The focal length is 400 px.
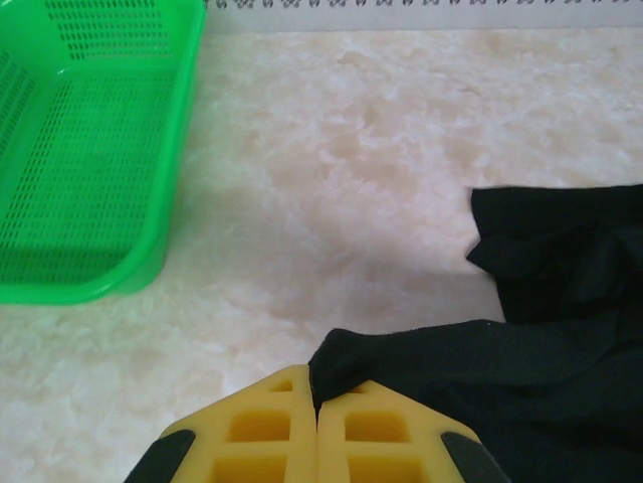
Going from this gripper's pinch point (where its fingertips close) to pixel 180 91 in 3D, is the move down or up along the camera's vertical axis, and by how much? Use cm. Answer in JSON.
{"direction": "up", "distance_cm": 17.7}

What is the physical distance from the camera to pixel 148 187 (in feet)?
1.418

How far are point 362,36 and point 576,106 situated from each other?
282mm

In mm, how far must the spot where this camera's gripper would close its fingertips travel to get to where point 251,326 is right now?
284

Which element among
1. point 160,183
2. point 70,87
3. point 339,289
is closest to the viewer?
point 160,183

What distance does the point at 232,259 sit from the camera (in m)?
0.398

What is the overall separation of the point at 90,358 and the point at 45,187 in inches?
8.18

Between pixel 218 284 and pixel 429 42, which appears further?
pixel 429 42

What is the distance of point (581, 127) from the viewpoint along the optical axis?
0.456 m

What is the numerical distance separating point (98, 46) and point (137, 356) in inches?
15.48

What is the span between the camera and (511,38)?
522mm

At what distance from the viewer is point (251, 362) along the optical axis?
35.4 cm

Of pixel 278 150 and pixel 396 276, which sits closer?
pixel 396 276

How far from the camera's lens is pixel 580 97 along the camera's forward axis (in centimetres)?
47.6

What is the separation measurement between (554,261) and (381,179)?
0.186m

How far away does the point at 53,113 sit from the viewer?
484 mm

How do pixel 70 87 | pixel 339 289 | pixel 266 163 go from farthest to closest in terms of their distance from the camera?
pixel 70 87
pixel 266 163
pixel 339 289

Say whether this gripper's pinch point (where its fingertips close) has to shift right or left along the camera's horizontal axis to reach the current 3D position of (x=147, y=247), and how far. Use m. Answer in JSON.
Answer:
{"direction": "left", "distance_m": 0.129}

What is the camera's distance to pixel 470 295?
0.375 m

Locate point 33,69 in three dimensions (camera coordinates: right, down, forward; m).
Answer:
(-0.345, -0.214, 0.479)

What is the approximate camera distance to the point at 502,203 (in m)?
0.411

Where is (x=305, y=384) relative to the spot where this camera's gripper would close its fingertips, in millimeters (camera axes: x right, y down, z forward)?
(-3, -6, -13)

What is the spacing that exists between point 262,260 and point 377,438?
33.1cm

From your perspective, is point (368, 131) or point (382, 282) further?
point (368, 131)

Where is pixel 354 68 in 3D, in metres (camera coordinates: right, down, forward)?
(0.051, -0.226, 0.506)

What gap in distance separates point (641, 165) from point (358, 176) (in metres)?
0.313

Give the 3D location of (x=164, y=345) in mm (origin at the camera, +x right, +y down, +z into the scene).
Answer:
(-139, 93, 363)
